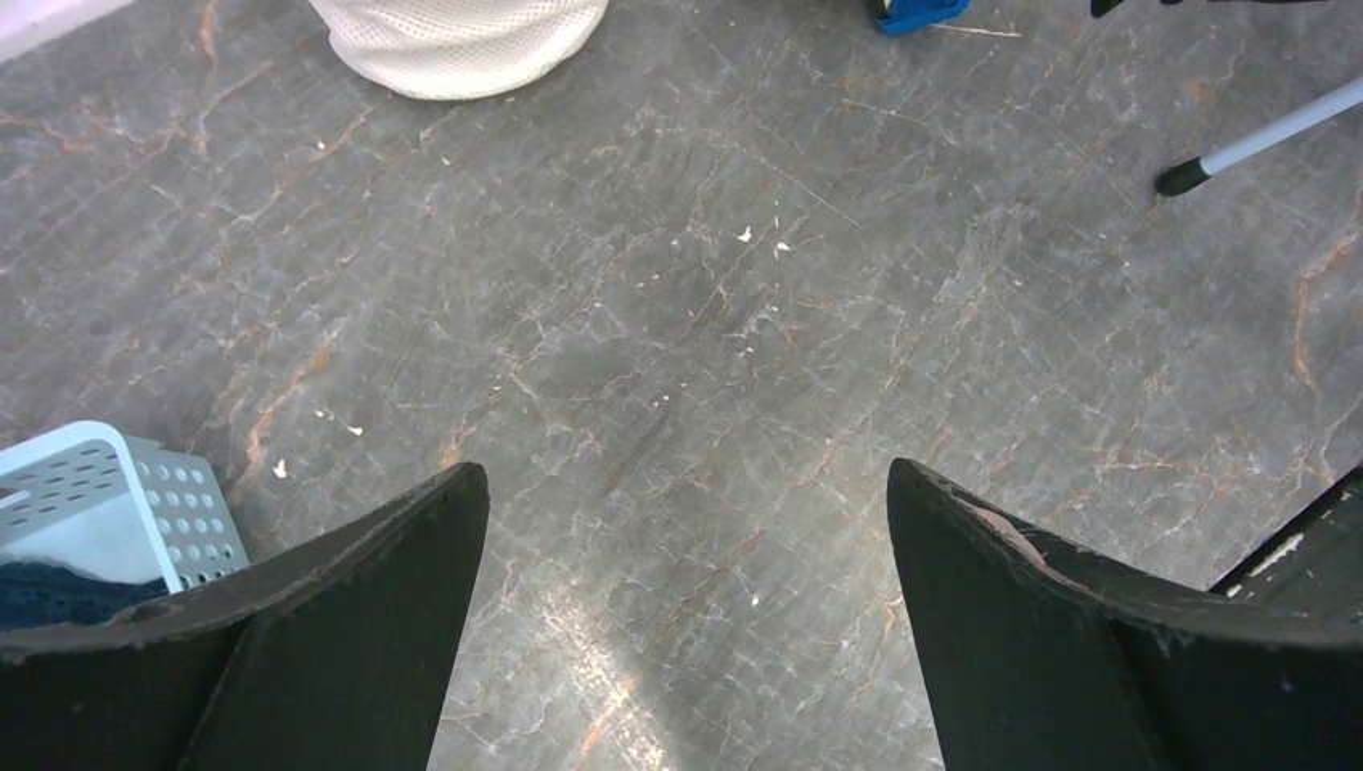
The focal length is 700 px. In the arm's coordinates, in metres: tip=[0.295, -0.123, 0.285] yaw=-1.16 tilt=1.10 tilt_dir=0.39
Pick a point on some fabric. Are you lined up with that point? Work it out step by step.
Fabric: at (442, 48)
Going straight down, the gripper lands at: (670, 516)
Offset right in the picture ≈ -0.133 m
Offset up in the picture ≈ 0.267 m
Picture right, in the arm's axes = (cos(yaw), sin(yaw)) = (cos(-1.16), sin(-1.16)) = (0.399, -0.917)
Picture up, in the arm's axes = (-sin(yaw), cos(yaw)) = (0.917, 0.399)
Move = offset right × picture right + offset up × picture up = -0.133 × (0.399, -0.917) + 0.267 × (0.917, 0.399) = (0.192, 0.228) m
Goal = tip + move = (0.295, -0.123) + (0.192, 0.228) = (0.487, 0.105) m
Distance to move = √(0.192² + 0.228²) = 0.298 m
Lined up (within 0.02 m)? 0.298 ≥ 0.02, so no
